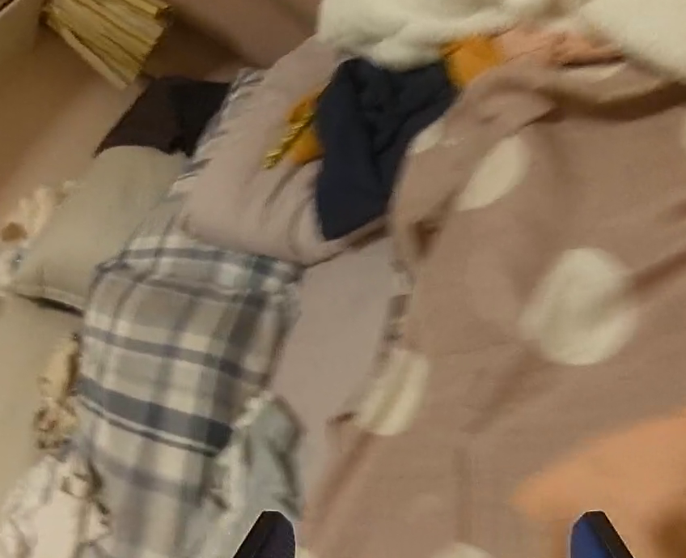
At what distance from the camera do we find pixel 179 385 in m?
0.60

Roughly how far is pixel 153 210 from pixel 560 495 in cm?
88.3

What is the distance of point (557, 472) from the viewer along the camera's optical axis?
0.23m

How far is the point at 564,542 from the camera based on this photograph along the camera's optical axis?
0.664 feet

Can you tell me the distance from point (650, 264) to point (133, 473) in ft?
1.92

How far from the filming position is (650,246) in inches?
9.34

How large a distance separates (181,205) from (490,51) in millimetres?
623

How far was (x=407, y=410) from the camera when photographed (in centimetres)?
36.6

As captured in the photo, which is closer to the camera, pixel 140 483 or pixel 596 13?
pixel 596 13

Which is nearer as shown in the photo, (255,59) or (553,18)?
(553,18)

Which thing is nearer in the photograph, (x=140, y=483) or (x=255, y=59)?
(x=140, y=483)

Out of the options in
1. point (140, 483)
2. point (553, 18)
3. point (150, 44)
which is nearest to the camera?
point (553, 18)

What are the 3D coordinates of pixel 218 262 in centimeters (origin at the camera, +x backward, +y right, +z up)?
(-77.3, -19.6, 3.1)

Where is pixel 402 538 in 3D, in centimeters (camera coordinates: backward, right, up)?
(-29.9, 3.6, -17.1)

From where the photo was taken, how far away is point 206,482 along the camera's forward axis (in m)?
0.55

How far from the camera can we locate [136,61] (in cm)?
125.1

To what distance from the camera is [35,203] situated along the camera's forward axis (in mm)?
1048

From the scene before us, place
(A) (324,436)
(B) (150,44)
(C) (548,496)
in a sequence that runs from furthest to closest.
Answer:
(B) (150,44), (A) (324,436), (C) (548,496)

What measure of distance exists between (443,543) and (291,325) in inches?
18.06

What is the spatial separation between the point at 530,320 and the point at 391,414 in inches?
5.87

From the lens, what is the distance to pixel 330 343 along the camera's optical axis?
56.4 centimetres

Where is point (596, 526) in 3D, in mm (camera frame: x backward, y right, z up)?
(-87, 54, -52)

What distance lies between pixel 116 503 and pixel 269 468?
0.758 feet
